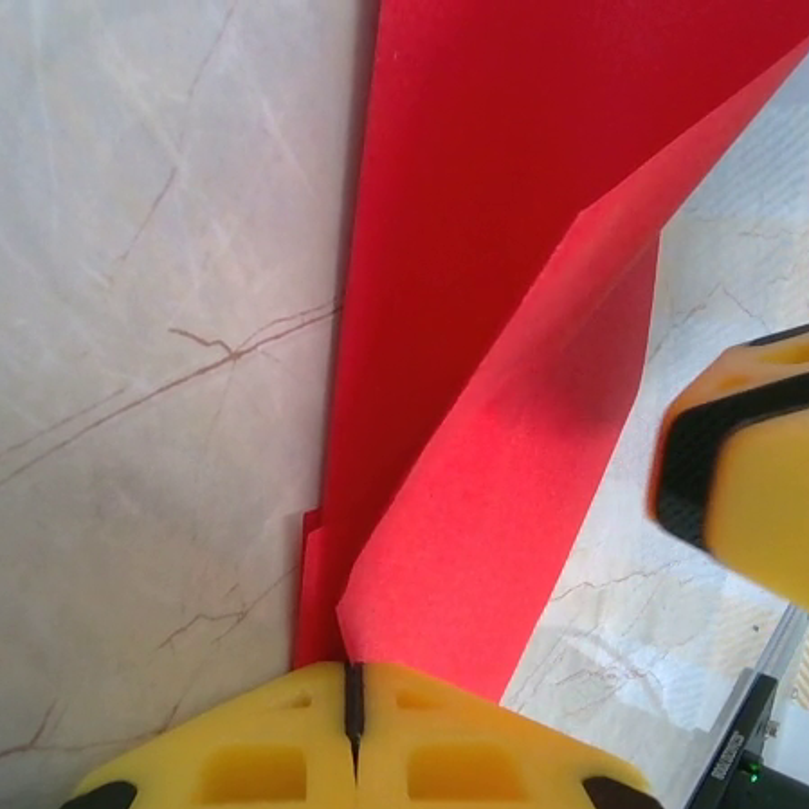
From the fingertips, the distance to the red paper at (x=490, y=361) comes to 5 centimetres.
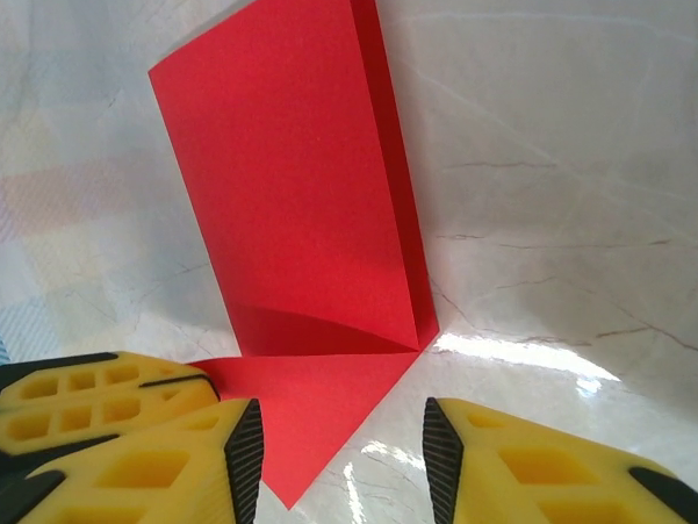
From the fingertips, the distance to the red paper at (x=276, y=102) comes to 8 centimetres.
